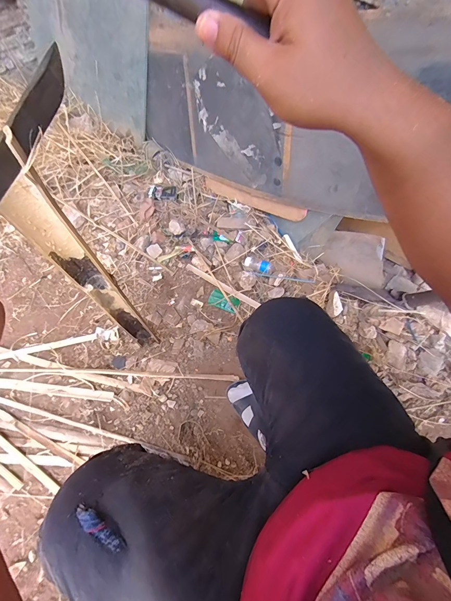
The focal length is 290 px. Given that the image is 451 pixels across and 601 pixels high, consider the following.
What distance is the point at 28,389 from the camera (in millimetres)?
845

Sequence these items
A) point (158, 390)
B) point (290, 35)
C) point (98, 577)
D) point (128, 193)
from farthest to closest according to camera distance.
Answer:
point (128, 193)
point (158, 390)
point (98, 577)
point (290, 35)

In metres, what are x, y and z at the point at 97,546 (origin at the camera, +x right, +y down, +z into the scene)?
(-0.149, 0.287, 0.342)

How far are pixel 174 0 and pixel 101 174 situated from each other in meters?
1.208

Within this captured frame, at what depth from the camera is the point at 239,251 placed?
103.3cm

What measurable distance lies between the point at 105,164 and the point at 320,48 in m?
1.231

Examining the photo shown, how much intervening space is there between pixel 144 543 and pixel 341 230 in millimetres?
901

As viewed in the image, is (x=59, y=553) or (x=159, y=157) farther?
(x=159, y=157)

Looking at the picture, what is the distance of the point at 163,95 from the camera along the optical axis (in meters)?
1.090

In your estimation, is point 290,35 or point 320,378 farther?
point 320,378

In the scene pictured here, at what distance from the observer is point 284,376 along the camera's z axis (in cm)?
44.1

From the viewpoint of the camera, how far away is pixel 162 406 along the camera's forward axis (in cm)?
80.7

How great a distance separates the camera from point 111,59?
1.194 metres

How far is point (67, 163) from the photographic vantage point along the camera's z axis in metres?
1.234

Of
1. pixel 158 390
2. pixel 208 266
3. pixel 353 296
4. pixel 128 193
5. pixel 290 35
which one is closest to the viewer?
pixel 290 35

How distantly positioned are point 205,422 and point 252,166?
0.787m

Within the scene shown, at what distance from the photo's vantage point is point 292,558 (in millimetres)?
281

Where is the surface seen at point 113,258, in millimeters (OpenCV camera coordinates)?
(-411, -156, 1079)

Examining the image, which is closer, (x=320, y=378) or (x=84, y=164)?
(x=320, y=378)

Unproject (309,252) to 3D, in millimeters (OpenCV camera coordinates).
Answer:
(280, -162, 985)

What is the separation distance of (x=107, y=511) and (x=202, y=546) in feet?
0.411

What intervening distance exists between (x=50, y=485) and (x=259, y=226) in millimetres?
970

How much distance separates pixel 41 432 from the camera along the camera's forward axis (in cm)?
79.0
